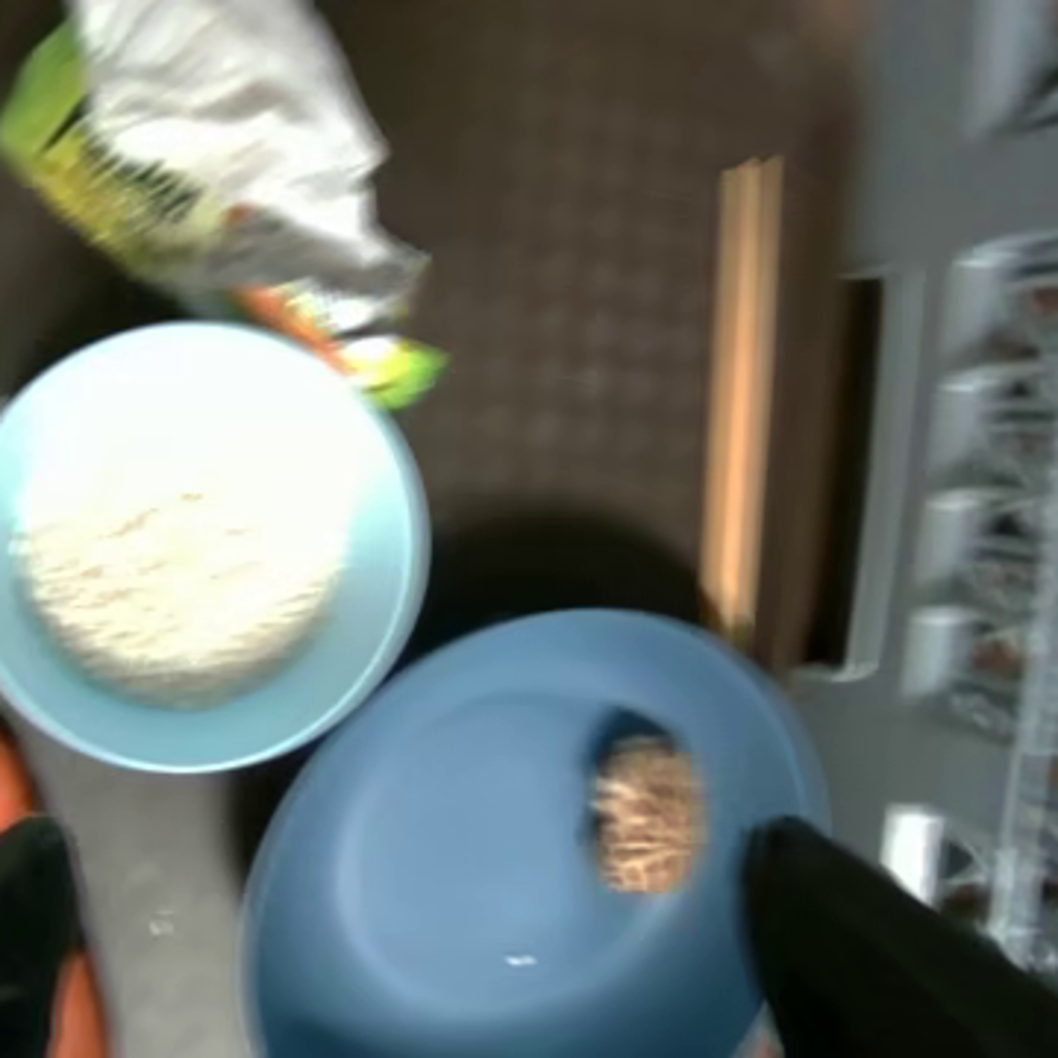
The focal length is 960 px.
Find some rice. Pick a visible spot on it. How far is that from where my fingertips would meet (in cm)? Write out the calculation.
Where the fingertips would meet: at (406, 868), depth ≈ 9.5 cm
Rice: at (183, 533), depth ≈ 28.1 cm
Ahead = object depth - fingertip depth = 28.1 - 9.5 = 18.6 cm
Right of the fingertips ≈ -6.7 cm
Down from the fingertips ≈ -3.3 cm
Distance = √(ahead² + right² + down²) = √(18.6² + (-6.7)² + (-3.3)²) = 20.0 cm
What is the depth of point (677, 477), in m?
0.344
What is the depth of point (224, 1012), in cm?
31.8
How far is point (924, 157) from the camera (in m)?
0.316
